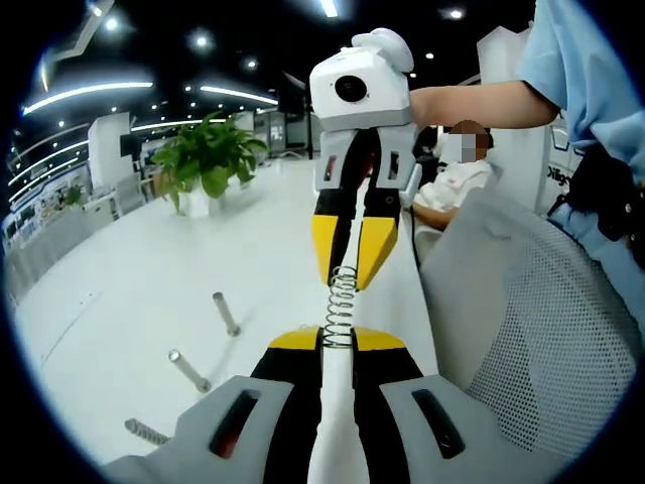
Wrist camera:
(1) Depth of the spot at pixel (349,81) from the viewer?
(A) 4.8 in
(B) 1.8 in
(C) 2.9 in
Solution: A
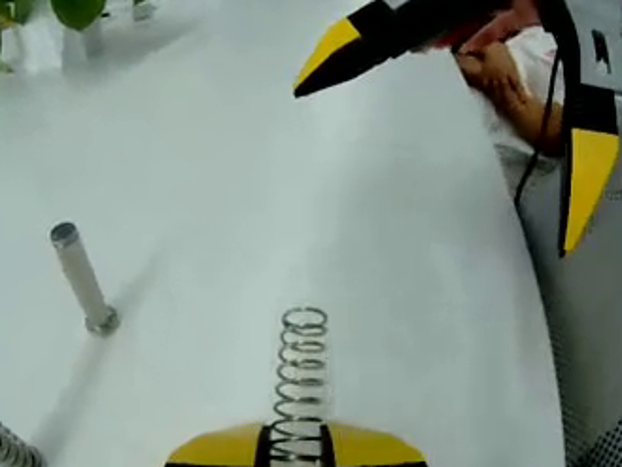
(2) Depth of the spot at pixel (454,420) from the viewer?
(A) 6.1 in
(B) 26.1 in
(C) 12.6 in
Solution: A
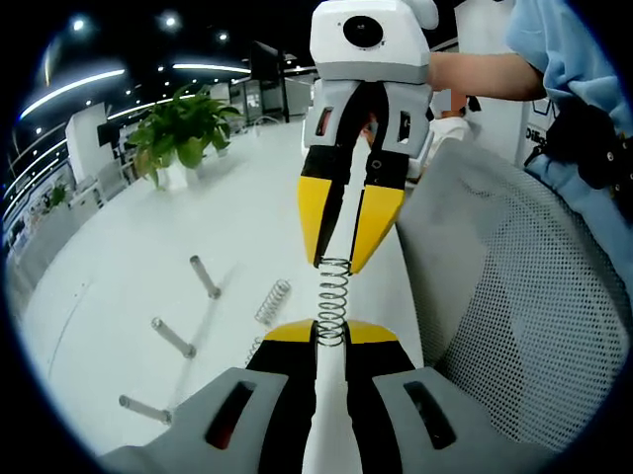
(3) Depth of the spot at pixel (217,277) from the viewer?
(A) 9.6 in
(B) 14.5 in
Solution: A
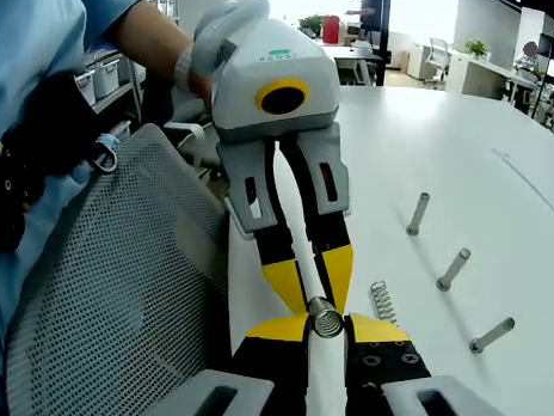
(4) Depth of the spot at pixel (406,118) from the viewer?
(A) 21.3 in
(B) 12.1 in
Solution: A
